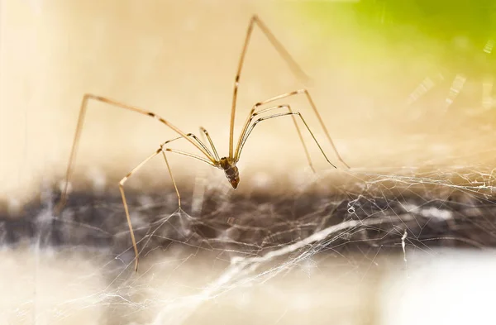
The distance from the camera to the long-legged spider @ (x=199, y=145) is 13.2 cm.
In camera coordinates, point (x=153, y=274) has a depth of 11.3 cm.
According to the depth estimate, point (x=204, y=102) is 14.5 cm from the camera.
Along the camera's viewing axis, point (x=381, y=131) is 13.6 cm out.
